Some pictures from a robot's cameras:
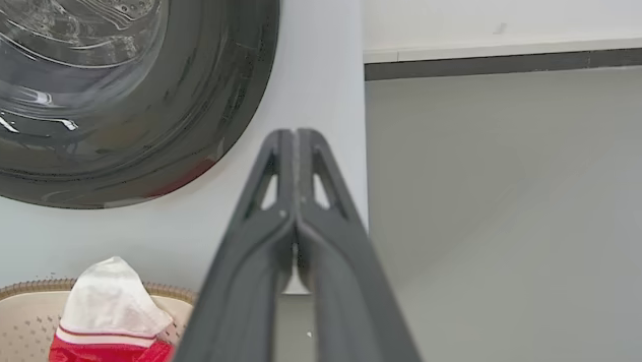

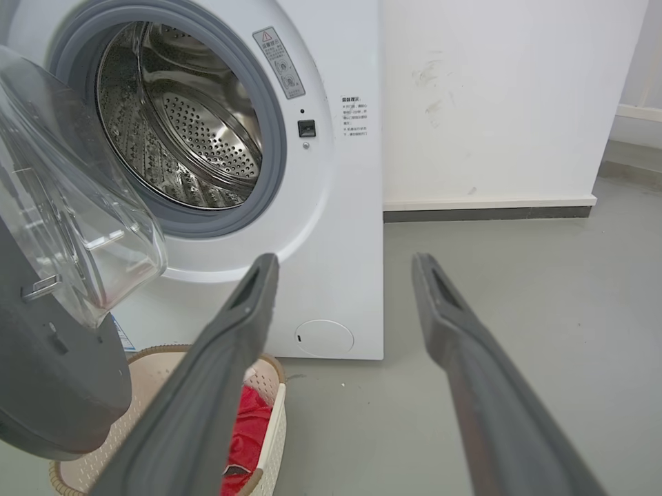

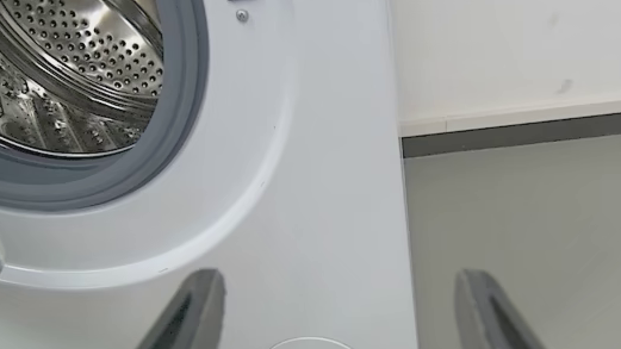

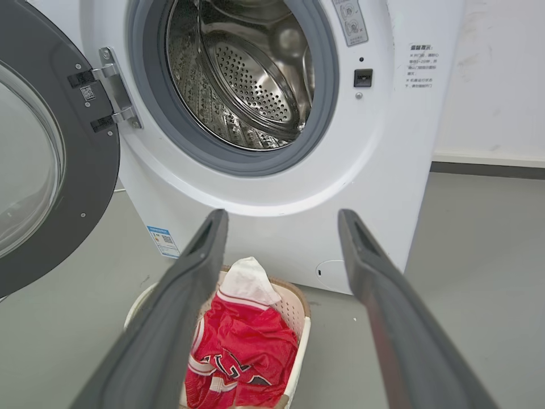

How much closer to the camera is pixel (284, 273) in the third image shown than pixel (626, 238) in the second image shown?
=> 43.2 cm
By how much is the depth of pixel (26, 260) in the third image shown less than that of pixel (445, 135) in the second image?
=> 42.2 cm
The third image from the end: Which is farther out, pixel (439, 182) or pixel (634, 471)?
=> pixel (439, 182)
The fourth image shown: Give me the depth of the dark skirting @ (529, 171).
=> 88.4 cm
